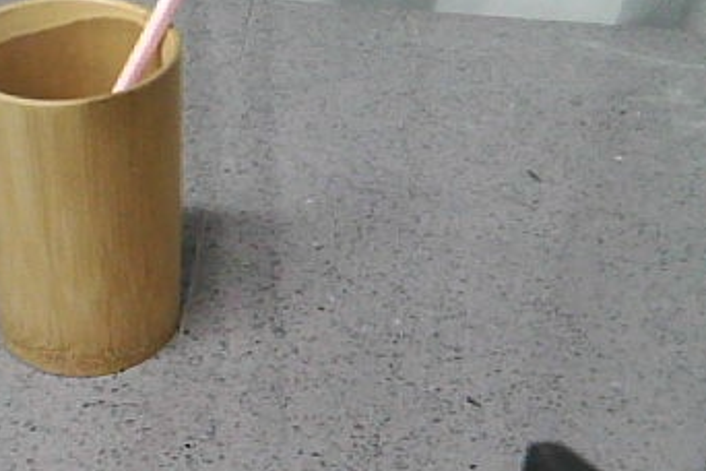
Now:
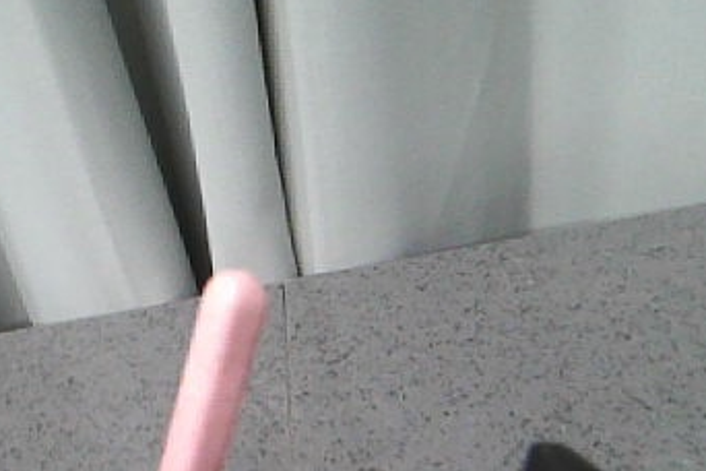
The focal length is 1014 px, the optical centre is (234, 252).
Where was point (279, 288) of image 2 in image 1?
[249, 1]
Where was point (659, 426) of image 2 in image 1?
[462, 111]
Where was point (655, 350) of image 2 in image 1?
[477, 79]
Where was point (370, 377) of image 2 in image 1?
[296, 53]
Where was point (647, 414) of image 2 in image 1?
[458, 105]
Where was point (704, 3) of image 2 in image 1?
out of view
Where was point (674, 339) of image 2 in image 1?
[490, 77]
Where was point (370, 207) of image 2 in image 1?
out of view
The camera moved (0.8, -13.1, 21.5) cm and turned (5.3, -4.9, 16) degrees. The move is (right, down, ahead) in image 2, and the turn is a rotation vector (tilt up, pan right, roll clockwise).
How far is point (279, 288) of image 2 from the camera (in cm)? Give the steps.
Same point in image 1: (249, 1)
Lens distortion: small
With the camera's turn undone = (249, 1) rotated by (-5.3, 4.9, -16) degrees = (278, 91)
Disparity in y = 91 - 288 = -197 px
Pixels from centre = 91 - 252 = -161 px
Depth = (focal length * move down - pixels from centre * move ahead) / disparity = (1014 * (-13.1) - (-161) * 21.5) / (-197) = (-13283.4 - (-3461.5)) / (-197) = -9821.9 / (-197) = 49.9 cm
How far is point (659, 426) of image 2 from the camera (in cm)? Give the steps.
Same point in image 1: (462, 111)
Lens distortion: small
With the camera's turn undone = (462, 111) rotated by (-5.3, 4.9, -16) degrees = (515, 133)
Disparity in y = 133 - 426 = -293 px
Pixels from centre = 133 - 252 = -119 px
Depth = (focal length * move down - pixels from centre * move ahead) / disparity = (1014 * (-13.1) - (-119) * 21.5) / (-293) = (-13283.4 - (-2558.5)) / (-293) = -10724.9 / (-293) = 36.6 cm
